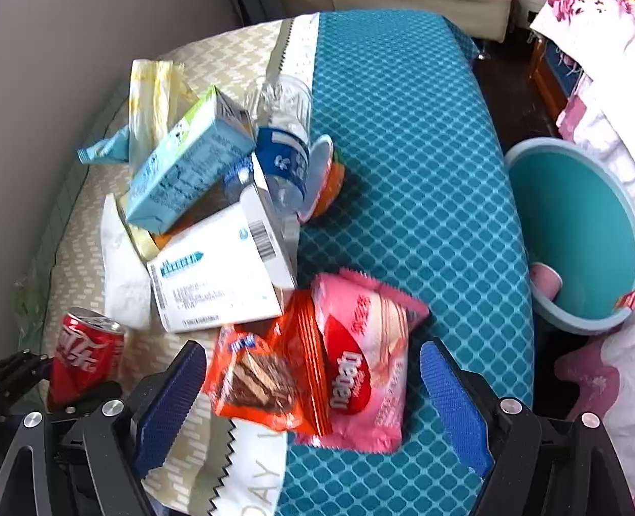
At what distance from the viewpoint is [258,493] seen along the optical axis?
6.39 inches

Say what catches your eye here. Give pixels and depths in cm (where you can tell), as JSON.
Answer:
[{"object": "white box", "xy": [216, 280], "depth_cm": 18.3}, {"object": "clear plastic bottle", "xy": [282, 148]}, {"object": "light blue carton", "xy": [187, 172], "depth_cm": 19.8}, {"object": "pink snack packet", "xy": [364, 360], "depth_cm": 16.7}, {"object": "yellowish bag", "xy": [156, 91], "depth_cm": 21.8}, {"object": "white tissue", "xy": [126, 264], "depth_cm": 23.6}]

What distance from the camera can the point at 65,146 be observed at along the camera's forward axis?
38.9cm

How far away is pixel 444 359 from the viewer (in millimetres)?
94

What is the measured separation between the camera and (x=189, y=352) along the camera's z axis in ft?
0.326

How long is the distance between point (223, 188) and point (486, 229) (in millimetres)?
200

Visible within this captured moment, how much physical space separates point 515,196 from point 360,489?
0.405 meters

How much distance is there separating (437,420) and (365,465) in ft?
0.186

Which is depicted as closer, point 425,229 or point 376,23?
point 425,229

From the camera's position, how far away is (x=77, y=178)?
362 mm

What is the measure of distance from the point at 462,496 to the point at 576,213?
410 mm

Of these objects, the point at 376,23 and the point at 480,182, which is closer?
the point at 480,182

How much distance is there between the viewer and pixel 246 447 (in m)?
0.189

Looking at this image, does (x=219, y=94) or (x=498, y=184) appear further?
(x=498, y=184)

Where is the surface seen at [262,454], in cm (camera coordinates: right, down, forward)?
(-3.8, 13.7, 18.5)

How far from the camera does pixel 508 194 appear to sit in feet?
0.729

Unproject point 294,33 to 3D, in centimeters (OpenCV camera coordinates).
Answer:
(-3.3, -33.0, 37.3)

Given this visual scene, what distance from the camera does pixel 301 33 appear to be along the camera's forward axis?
0.370 meters
